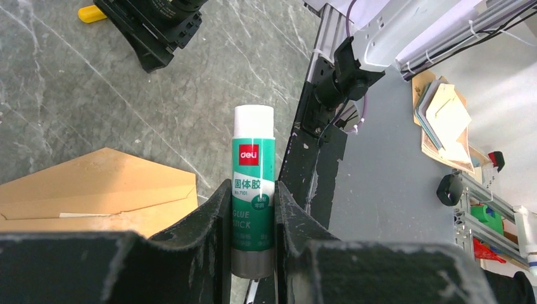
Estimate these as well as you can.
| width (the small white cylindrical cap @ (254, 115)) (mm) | 17 |
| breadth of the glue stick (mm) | 18 |
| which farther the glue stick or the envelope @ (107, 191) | envelope |
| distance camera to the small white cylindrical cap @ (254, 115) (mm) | 116 |
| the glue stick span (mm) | 73 |
